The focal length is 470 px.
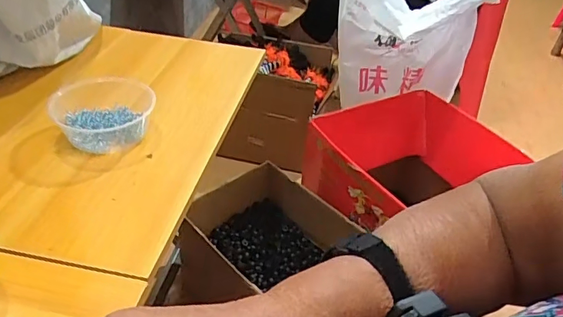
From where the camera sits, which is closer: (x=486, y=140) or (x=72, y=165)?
(x=72, y=165)

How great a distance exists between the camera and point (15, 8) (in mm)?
696

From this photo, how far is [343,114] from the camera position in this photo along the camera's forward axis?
108.6 centimetres

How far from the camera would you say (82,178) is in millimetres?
618

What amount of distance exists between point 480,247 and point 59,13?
0.722 meters

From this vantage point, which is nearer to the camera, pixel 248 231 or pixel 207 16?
pixel 248 231

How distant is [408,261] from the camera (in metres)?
0.282

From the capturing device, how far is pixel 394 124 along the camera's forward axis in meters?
1.165

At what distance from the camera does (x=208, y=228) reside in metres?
1.079

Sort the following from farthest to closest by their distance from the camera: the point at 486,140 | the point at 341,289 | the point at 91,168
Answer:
the point at 486,140, the point at 91,168, the point at 341,289

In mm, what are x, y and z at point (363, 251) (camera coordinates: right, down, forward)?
(48, 55, 279)

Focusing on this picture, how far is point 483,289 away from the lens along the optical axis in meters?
0.313

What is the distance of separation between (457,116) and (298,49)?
0.541m

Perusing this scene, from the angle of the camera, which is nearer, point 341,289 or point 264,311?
point 264,311

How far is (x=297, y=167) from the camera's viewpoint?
1455 millimetres

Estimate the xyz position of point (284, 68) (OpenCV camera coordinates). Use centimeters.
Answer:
(0.8, -26.9, 140.7)

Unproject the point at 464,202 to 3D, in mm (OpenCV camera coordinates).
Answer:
(127, 31, 326)

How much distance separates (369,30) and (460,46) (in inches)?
8.34

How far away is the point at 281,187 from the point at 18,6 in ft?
2.000

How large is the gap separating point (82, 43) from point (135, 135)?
1.029 ft

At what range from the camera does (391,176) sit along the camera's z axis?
123.4 centimetres

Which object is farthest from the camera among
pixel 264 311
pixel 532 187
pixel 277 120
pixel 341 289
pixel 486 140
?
pixel 277 120

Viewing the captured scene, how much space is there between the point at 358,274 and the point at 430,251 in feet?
0.183
